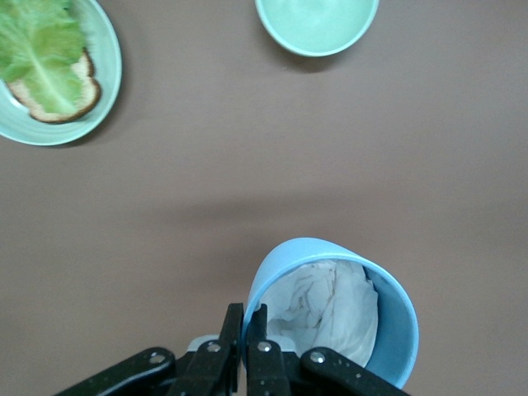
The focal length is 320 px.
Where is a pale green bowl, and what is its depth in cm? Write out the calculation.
Pixel: (310, 28)
Endpoints: (266, 28), (367, 28)
Size in pixels = 367 − 266 = 101 px
Physical size ≈ 11.3 cm
Depth = focal length × physical size / size in pixels = 320 × 11.3 / 101 = 35.8 cm
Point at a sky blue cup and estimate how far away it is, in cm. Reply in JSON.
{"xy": [394, 352], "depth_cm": 16.4}
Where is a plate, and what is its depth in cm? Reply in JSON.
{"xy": [19, 127], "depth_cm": 39.5}
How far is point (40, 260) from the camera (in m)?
0.440
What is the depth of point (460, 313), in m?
0.482
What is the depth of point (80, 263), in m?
0.444
